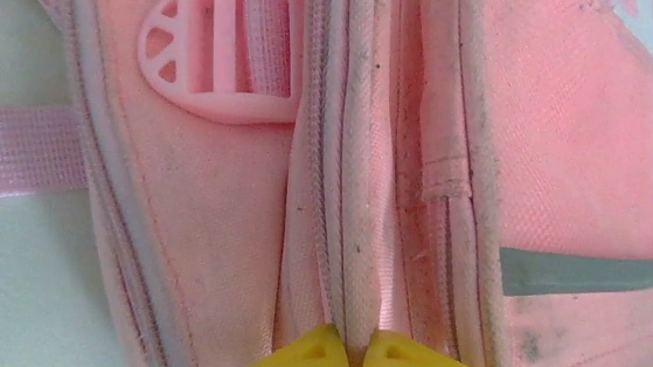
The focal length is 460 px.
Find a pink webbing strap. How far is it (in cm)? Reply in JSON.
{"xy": [29, 152], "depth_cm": 13.1}
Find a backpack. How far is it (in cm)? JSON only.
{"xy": [365, 119], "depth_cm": 9.0}
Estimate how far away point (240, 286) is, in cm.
12.7
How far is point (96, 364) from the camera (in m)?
0.15
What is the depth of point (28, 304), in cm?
13.4
